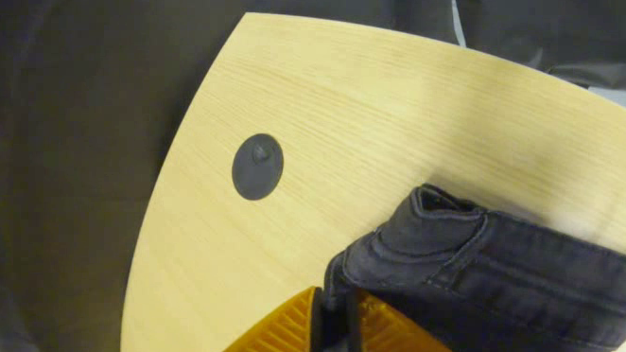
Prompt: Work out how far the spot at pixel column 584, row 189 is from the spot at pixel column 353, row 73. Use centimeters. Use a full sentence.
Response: A string stretched from the spot at pixel column 584, row 189 to the spot at pixel column 353, row 73 would measure 17.1 centimeters.

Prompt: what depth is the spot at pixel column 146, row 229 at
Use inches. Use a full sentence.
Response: Relative to the camera, the spot at pixel column 146, row 229 sits at a depth of 13.0 inches.

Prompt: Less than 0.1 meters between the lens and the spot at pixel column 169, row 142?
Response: No

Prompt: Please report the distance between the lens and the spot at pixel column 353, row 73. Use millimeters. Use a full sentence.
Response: In camera coordinates, the spot at pixel column 353, row 73 has a depth of 201 millimeters.

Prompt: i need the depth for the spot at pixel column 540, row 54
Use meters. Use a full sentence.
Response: The z-distance from the camera to the spot at pixel column 540, row 54 is 0.568 meters.

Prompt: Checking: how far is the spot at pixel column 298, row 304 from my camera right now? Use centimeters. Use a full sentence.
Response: In this image, the depth of the spot at pixel column 298, row 304 is roughly 12.4 centimeters.

